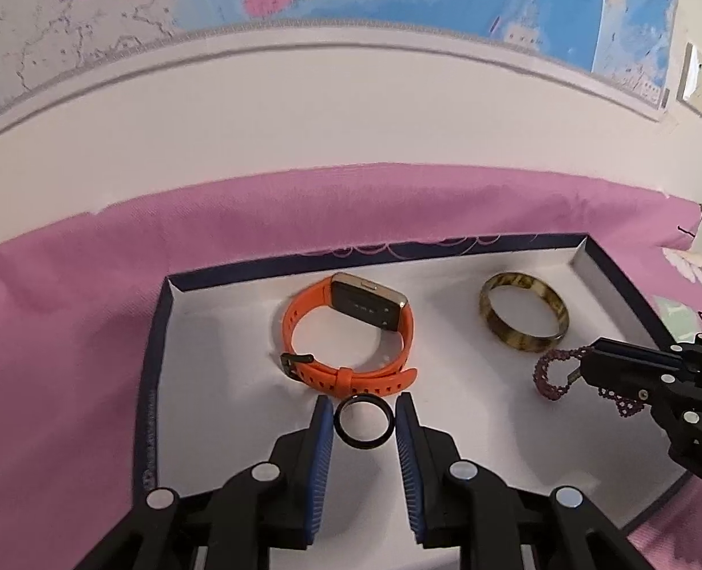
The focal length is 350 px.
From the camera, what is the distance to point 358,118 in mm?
243

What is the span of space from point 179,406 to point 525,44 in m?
0.349

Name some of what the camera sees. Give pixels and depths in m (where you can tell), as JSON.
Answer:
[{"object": "orange smartwatch", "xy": [347, 335], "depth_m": 0.191}, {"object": "pink cloth", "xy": [45, 346]}, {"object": "shallow tray", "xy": [155, 357], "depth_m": 0.149}, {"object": "mottled brown-yellow bangle", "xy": [524, 312]}, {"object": "small black ring", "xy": [364, 422]}]

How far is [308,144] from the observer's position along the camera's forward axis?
249 millimetres

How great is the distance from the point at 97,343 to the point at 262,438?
132mm

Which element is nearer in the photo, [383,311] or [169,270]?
[383,311]

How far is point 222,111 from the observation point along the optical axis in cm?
21.7

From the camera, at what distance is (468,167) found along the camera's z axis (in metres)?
0.280

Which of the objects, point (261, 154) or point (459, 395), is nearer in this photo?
point (459, 395)

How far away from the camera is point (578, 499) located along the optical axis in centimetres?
5.6

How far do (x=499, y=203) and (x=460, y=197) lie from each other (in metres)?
0.041

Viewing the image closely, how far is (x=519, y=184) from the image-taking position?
285 mm

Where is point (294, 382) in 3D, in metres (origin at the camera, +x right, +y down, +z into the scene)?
(-0.028, 0.048, 0.169)

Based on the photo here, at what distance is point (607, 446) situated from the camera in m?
0.139

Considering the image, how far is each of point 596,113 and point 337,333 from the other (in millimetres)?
333

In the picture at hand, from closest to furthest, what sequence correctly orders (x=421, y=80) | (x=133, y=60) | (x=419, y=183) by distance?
(x=133, y=60) → (x=421, y=80) → (x=419, y=183)

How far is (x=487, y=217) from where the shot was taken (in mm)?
290

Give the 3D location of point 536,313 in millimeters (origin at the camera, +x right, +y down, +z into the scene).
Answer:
(121, 17, 208)
